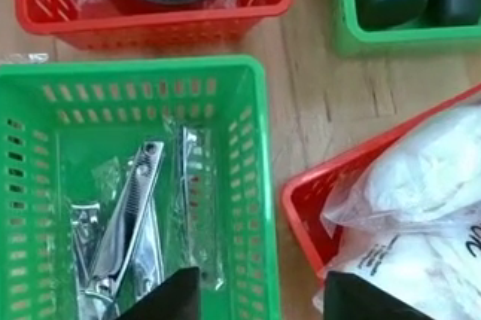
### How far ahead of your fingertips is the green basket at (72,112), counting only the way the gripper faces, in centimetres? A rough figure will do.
13cm

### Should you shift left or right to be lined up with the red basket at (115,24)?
Left

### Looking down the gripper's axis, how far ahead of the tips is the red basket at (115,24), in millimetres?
112mm

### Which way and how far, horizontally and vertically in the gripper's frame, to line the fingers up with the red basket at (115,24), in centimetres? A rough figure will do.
5cm to the left, 5cm up

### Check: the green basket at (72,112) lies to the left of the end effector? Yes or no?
Yes

